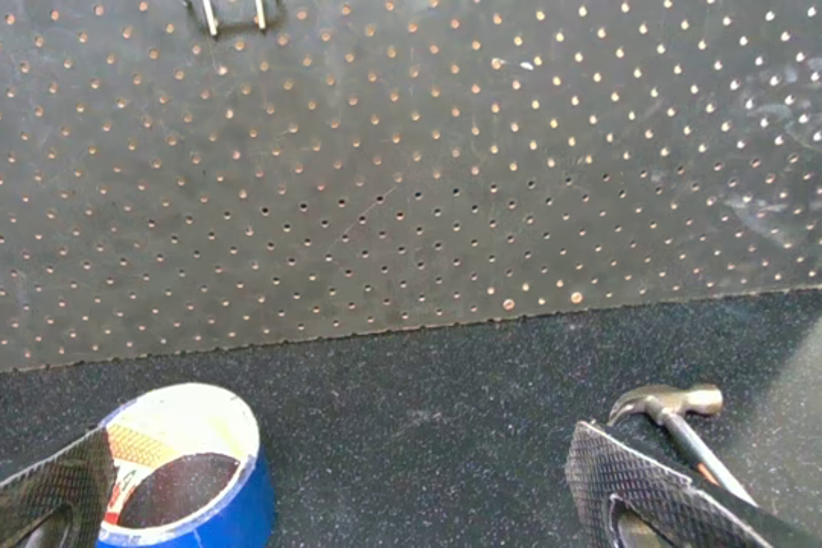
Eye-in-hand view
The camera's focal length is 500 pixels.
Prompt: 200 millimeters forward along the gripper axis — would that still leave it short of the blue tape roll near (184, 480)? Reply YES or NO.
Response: NO.

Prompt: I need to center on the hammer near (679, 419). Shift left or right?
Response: right

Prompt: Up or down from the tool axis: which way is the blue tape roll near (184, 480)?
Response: down

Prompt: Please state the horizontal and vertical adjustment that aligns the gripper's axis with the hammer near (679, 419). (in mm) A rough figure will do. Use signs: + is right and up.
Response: 180, -120

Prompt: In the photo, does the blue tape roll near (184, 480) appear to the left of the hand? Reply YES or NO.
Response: YES.

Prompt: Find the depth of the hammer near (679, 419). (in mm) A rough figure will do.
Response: 268

